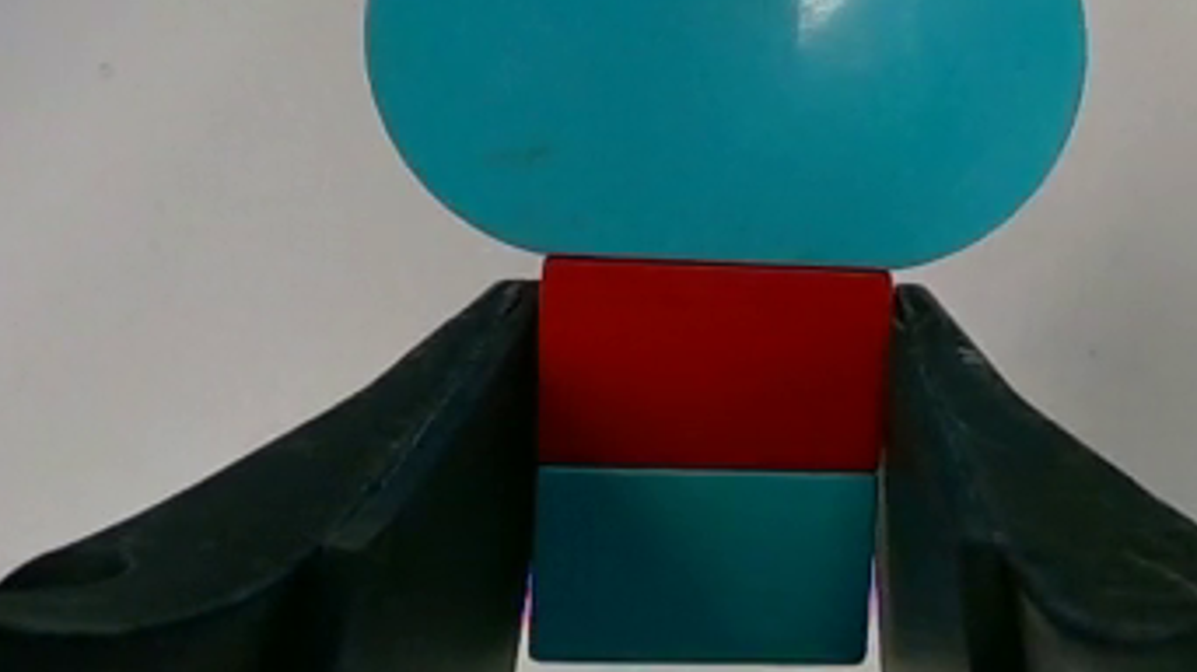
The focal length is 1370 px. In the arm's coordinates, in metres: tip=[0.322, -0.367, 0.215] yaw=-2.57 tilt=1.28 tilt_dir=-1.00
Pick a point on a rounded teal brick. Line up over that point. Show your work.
Rounded teal brick: pixel (726, 36)
Going straight down, the gripper lands at: (699, 316)
Gap right in the picture ≈ 0.003 m
Gap up in the picture ≈ 0.014 m
Picture right, in the arm's axes = (cos(yaw), sin(yaw)) = (cos(-2.57), sin(-2.57)) = (-0.841, -0.541)
Picture up, in the arm's axes = (-sin(yaw), cos(yaw)) = (0.541, -0.841)
Move = gap right · picture right + gap up · picture up = 0.003 · (-0.841, -0.541) + 0.014 · (0.541, -0.841) = (0.005, -0.013) m
Goal = tip + move = (0.322, -0.367) + (0.005, -0.013) = (0.327, -0.380) m
Distance to move = √(0.005² + (-0.013)²) = 0.014 m
Lined up to begin with (within 0.02 m)? 0.014 < 0.02, so yes
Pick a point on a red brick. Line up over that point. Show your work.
Red brick: pixel (712, 362)
Going straight down, the gripper lands at: (699, 316)
Gap right in the picture ≈ 0.002 m
Gap up in the picture ≈ -0.011 m
Picture right, in the arm's axes = (cos(yaw), sin(yaw)) = (cos(-2.57), sin(-2.57)) = (-0.841, -0.541)
Picture up, in the arm's axes = (-sin(yaw), cos(yaw)) = (0.541, -0.841)
Move = gap right · picture right + gap up · picture up = 0.002 · (-0.841, -0.541) + (-0.011) · (0.541, -0.841) = (-0.008, 0.008) m
Goal = tip + move = (0.322, -0.367) + (-0.008, 0.008) = (0.314, -0.359) m
Distance to move = √((-0.008)² + 0.008²) = 0.011 m
Lined up to begin with (within 0.02 m)? 0.011 < 0.02, so yes
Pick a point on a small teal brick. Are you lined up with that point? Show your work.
Small teal brick: pixel (701, 568)
Going straight down, the gripper lands at: (699, 316)
Gap right in the picture ≈ 0.002 m
Gap up in the picture ≈ -0.027 m
Picture right, in the arm's axes = (cos(yaw), sin(yaw)) = (cos(-2.57), sin(-2.57)) = (-0.841, -0.541)
Picture up, in the arm's axes = (-sin(yaw), cos(yaw)) = (0.541, -0.841)
Move = gap right · picture right + gap up · picture up = 0.002 · (-0.841, -0.541) + (-0.027) · (0.541, -0.841) = (-0.016, 0.022) m
Goal = tip + move = (0.322, -0.367) + (-0.016, 0.022) = (0.306, -0.345) m
Distance to move = √((-0.016)² + 0.022²) = 0.027 m
Lined up (within 0.02 m)? 0.027 ≥ 0.02, so no
